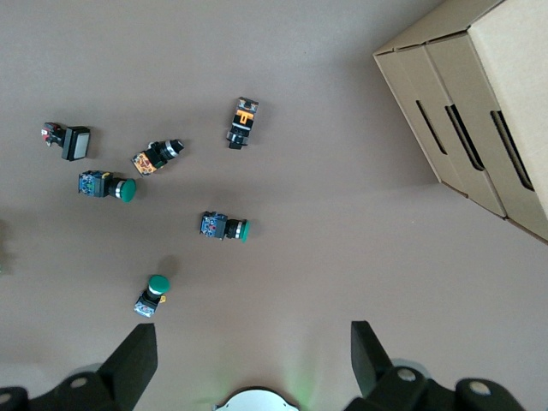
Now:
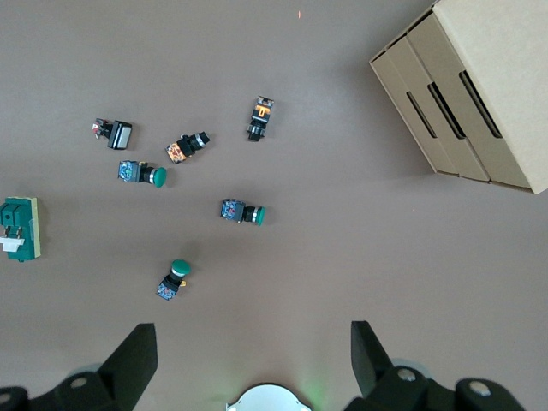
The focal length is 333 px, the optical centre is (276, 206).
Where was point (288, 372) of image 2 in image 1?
[276, 376]
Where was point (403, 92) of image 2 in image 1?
[412, 99]
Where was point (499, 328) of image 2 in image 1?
[490, 333]
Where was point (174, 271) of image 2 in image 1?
[151, 290]
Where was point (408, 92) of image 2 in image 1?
[417, 101]
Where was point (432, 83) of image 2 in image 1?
[452, 105]
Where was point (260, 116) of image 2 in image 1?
[242, 122]
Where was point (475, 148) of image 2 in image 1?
[495, 184]
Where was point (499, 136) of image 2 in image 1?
[530, 188]
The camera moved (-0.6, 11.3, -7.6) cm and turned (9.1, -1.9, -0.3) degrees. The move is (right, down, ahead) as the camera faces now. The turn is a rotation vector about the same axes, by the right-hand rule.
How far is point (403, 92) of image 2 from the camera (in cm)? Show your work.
In image 1: (412, 99)
Lens distortion: small
Without the rotation = (412, 99) rotated by (-9.1, 1.9, 0.3) degrees = (420, 155)
Disparity in y = 155 - 92 = 63 px
Pixels from centre = 155 - 206 = -51 px
Depth = (focal length * move down - pixels from centre * move ahead) / disparity = (333 * 11.3 - (-51) * (-7.6)) / 63 = (3762.9 - 387.6) / 63 = 3375.3 / 63 = 53.6 cm
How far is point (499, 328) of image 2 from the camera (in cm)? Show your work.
In image 1: (490, 333)
Lens distortion: small
Without the rotation = (490, 333) rotated by (-9.1, 1.9, 0.3) degrees = (523, 403)
Disparity in y = 403 - 328 = 75 px
Pixels from centre = 403 - 206 = 197 px
Depth = (focal length * move down - pixels from centre * move ahead) / disparity = (333 * 11.3 - 197 * (-7.6)) / 75 = (3762.9 - (-1497.2)) / 75 = 5260.1 / 75 = 70.1 cm
